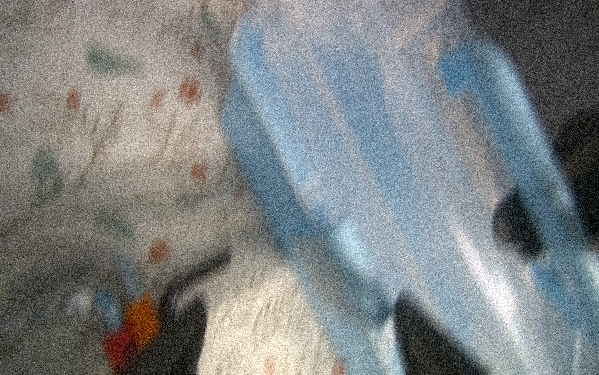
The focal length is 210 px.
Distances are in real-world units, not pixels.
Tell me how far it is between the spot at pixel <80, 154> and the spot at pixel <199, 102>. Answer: roughly 7.9 cm
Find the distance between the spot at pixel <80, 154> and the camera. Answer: 12.0 cm from the camera.
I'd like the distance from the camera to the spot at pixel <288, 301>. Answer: About 16.2 cm from the camera.
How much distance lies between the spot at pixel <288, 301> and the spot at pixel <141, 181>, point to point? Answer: My estimate is 12.8 cm.
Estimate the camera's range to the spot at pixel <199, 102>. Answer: 16.4 cm, roughly.
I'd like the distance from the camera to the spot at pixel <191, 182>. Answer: The camera is 14.7 cm from the spot at pixel <191, 182>.
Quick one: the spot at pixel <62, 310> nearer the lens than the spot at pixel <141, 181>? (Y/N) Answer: Y
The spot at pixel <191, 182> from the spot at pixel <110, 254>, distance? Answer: Estimated: 5.7 cm.
